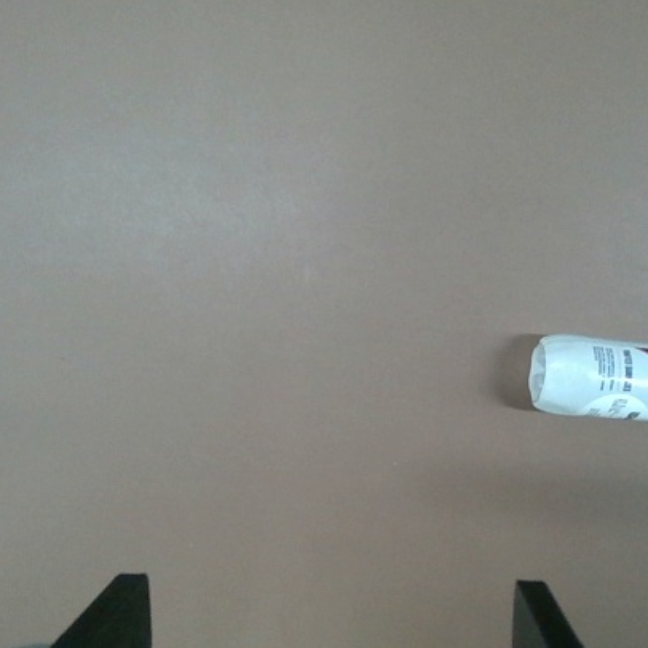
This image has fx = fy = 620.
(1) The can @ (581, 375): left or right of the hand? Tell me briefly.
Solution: My answer: right.
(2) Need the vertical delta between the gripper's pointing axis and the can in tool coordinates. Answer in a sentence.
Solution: Move 3.4 cm up.
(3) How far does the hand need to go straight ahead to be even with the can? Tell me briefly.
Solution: Around 38.8 cm forward.
